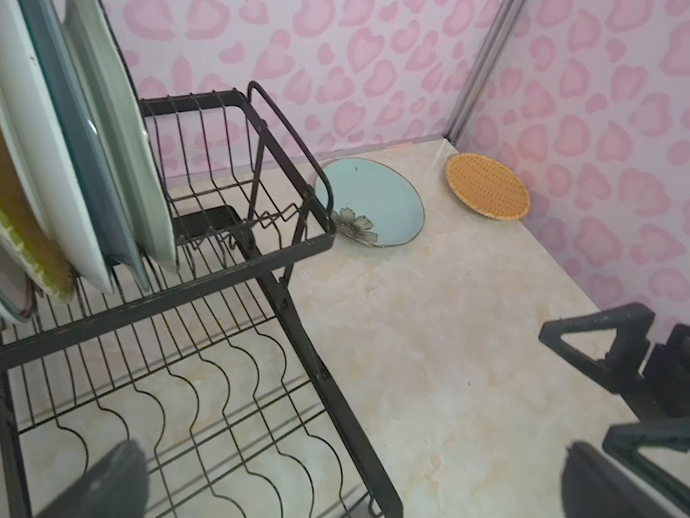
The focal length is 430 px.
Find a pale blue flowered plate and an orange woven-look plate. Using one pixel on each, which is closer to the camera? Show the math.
Pale blue flowered plate: at (373, 201), depth: about 76.6 cm
Orange woven-look plate: at (488, 185), depth: about 85.8 cm
Compare the depths: 76.6 < 85.8
Answer: pale blue flowered plate
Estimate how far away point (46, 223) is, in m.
0.231
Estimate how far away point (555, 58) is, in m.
0.782
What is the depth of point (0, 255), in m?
0.222
